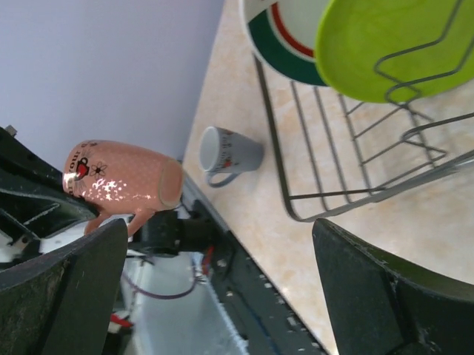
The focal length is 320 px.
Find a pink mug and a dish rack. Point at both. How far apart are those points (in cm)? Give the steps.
Pink mug: pixel (127, 179), depth: about 26.2 cm
Dish rack: pixel (435, 168), depth: about 26.2 cm
Difference in the image plane: about 25.3 cm
Depth difference = 26.2 - 26.2 = 0.0 cm
Total distance = sqrt(difference in the image plane^2 + depth difference^2) = sqrt(25.3^2 + 0.0^2) = 25.3 cm
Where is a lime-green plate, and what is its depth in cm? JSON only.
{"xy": [369, 29], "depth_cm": 21.7}
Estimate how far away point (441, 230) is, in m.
0.267
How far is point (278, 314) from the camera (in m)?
0.430
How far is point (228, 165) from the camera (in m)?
0.471
